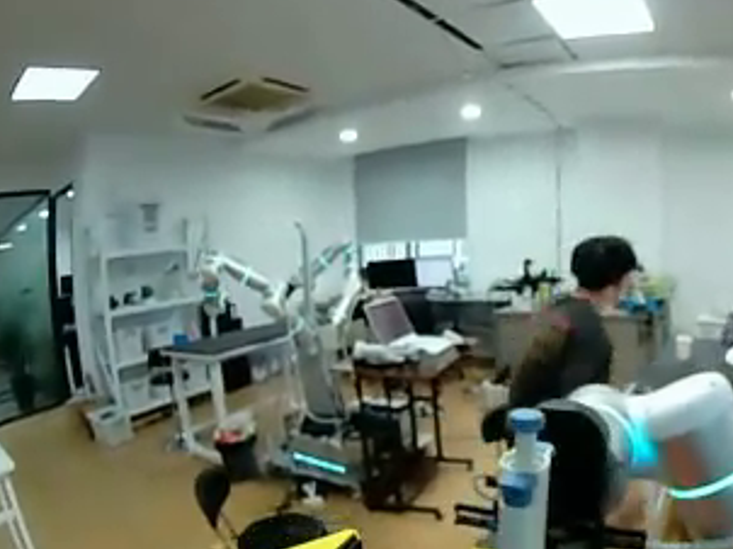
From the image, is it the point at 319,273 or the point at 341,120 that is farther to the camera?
the point at 341,120

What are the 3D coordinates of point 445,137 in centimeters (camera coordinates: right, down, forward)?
(81.3, -154.8, 565.6)

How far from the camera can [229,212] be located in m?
5.308

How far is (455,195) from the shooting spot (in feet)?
18.916

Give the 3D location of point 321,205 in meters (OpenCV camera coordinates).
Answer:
(-0.581, -0.846, 6.359)

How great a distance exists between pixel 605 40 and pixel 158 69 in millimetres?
2975

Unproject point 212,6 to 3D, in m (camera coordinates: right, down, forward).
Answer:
(-0.948, -1.429, 2.456)

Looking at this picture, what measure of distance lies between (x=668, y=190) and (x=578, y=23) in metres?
2.441

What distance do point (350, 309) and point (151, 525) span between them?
176.8 cm

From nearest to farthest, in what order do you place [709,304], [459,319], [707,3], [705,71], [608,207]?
[707,3] → [705,71] → [709,304] → [608,207] → [459,319]

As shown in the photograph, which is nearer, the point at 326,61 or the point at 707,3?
the point at 707,3

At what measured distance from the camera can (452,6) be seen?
8.667ft

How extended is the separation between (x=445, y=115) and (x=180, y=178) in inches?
102.77

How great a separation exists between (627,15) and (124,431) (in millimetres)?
4532

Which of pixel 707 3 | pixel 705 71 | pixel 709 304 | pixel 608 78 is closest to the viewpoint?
pixel 707 3

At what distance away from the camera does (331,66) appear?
3.570 meters

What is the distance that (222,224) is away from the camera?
17.189 feet

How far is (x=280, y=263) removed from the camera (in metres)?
5.812

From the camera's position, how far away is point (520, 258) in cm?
529.1

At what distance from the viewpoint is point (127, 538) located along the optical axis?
7.414 feet

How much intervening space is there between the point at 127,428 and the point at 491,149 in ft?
14.791

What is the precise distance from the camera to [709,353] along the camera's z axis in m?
1.864

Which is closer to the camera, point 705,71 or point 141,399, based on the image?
point 705,71
